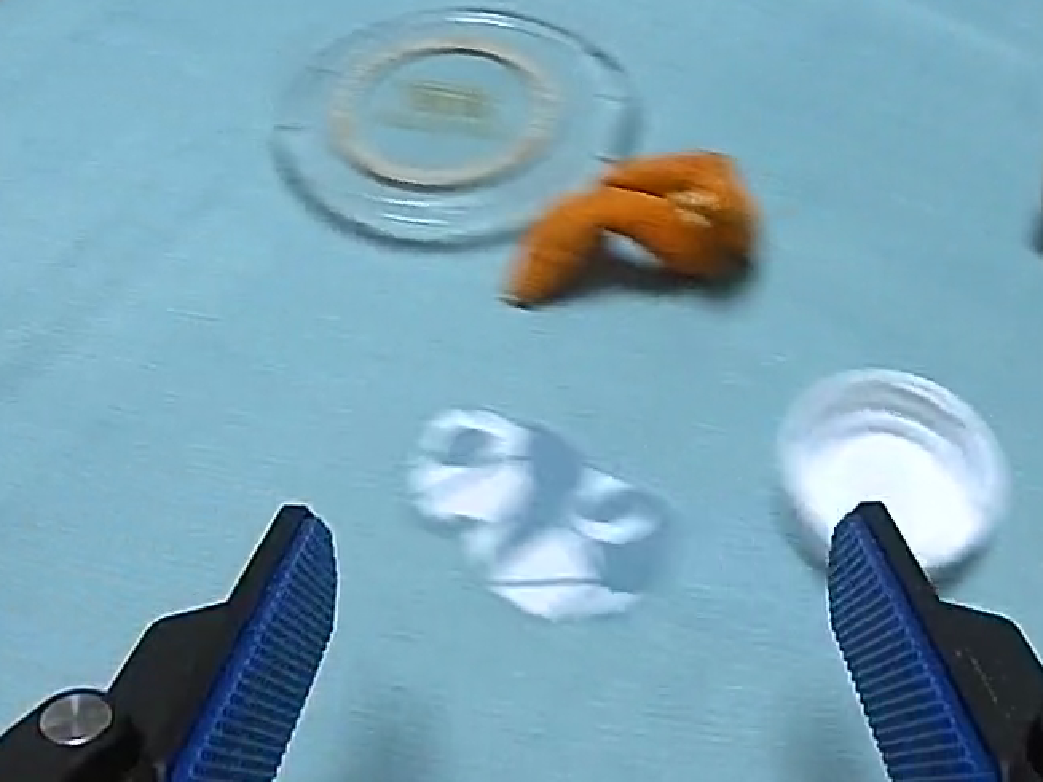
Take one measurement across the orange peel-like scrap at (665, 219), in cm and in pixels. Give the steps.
Physical size ~ 4.8 cm
Edges: (524, 240), (756, 207)
Size in pixels = sqrt((756 - 524)**2 + (240 - 207)**2) = 234 px
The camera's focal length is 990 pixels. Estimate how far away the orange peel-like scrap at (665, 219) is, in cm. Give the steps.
Depth = focal length * physical size / size in pixels = 990 * 4.8 / 234 = 20.3 cm
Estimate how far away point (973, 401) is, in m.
0.190
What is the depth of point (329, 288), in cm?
20.5
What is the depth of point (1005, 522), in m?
0.172
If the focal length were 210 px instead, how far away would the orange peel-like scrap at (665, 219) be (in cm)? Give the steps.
Depth = focal length * physical size / size in pixels = 210 * 4.8 / 234 = 4.3 cm
